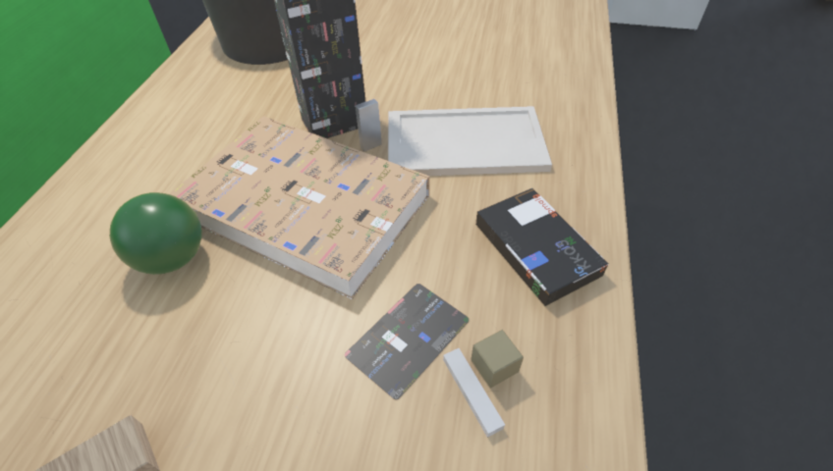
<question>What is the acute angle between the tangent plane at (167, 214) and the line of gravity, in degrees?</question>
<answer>53 deg</answer>
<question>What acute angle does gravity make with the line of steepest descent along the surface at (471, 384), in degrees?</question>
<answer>90 deg</answer>
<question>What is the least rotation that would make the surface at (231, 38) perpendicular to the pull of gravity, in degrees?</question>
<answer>86 deg</answer>
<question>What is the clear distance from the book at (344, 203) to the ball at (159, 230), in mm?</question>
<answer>6 millimetres</answer>
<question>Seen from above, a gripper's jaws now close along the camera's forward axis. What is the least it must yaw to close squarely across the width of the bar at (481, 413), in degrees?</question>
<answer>64 deg</answer>
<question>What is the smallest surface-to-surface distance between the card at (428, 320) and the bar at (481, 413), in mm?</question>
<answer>5 millimetres</answer>
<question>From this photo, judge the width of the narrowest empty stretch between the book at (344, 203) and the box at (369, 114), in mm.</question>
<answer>24 millimetres</answer>
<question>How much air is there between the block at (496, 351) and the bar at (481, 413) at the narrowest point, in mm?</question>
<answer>5 millimetres</answer>
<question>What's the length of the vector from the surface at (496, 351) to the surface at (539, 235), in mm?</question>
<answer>119 millimetres</answer>
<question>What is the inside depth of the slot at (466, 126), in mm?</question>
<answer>4 millimetres</answer>
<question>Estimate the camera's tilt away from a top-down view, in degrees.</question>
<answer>40 deg</answer>
